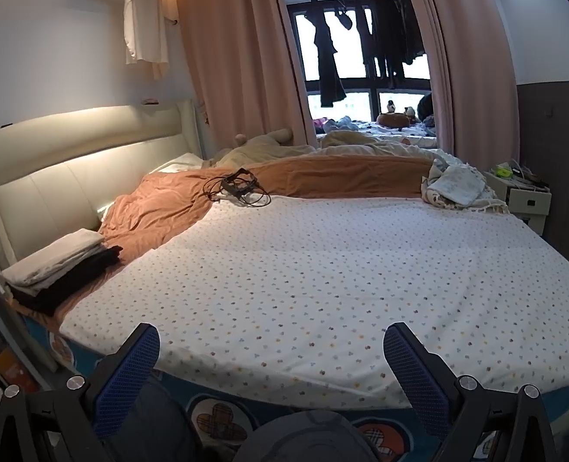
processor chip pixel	can't see any processor chip
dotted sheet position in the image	(332, 280)
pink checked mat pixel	not in this picture
